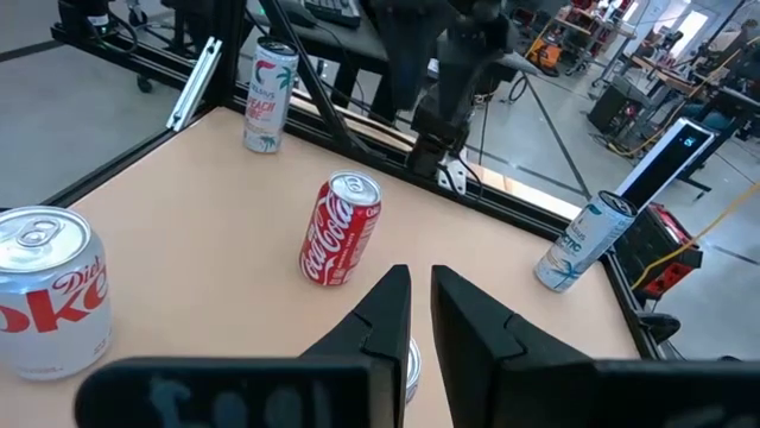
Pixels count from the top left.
The distance separating the red cola can at [347, 207] from the fingertips is 10.0 inches.
Laterally, the white can at [54, 281] lies away from the gripper tips by 8.1 inches to the left.
